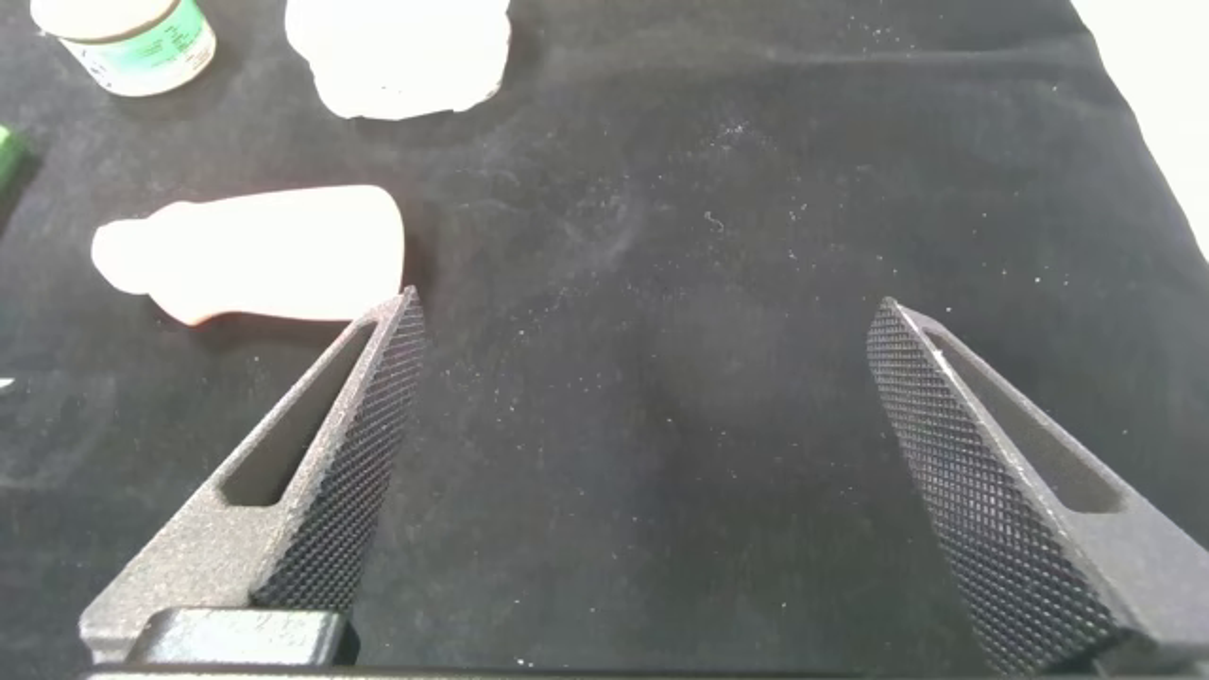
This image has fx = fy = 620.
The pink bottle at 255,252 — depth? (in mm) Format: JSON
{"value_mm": 227}
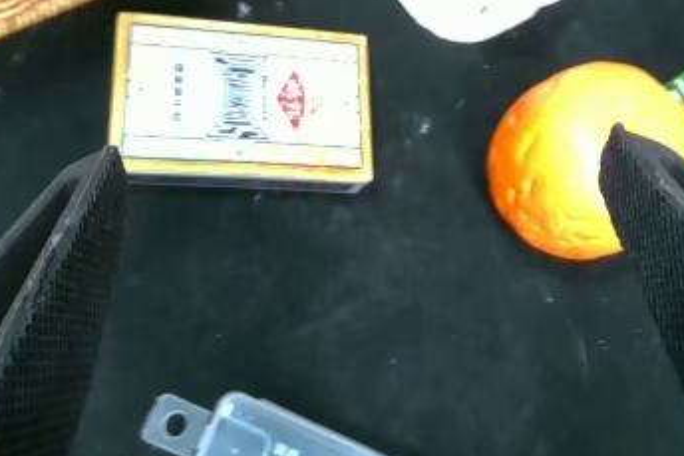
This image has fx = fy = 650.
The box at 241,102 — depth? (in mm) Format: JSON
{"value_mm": 239}
